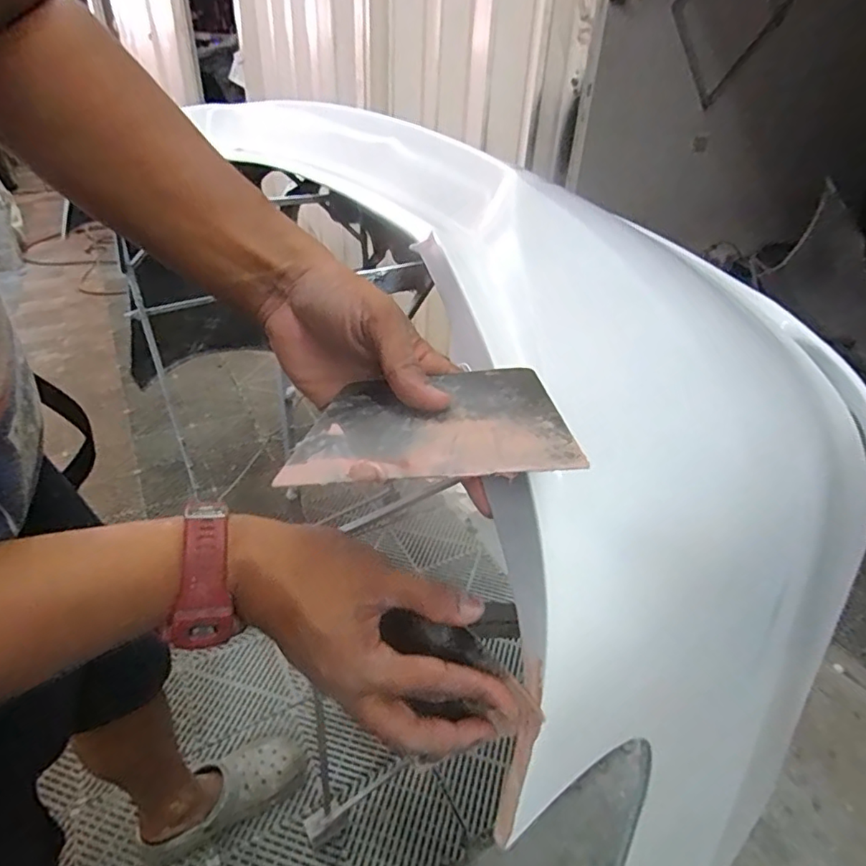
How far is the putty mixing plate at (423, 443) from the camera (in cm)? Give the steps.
Endpoints: (271, 485), (588, 462)
True span ≈ 16.9 cm
Span in pixels = √((588 - 271)² + (485 - 462)²) = 318 px
Focal length ≈ 560 px
Depth = focal length × true span / span in pixels = 560 × 16.9 / 318 = 29.8 cm
